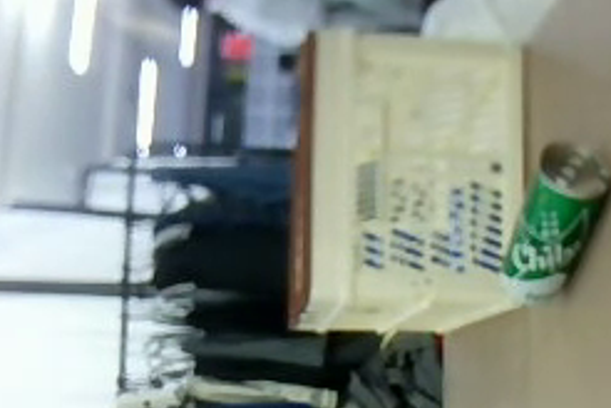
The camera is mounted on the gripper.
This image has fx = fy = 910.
(1) Suppose you trimmed away the left half of the picture. Would most of the basket at x=411, y=150 remain?
(A) yes (B) no
Solution: A
(2) Suppose you stand behind the camera facing the same way. Which shoulder, left or right, is the basket at x=411, y=150 closer to?
(A) left (B) right
Solution: B
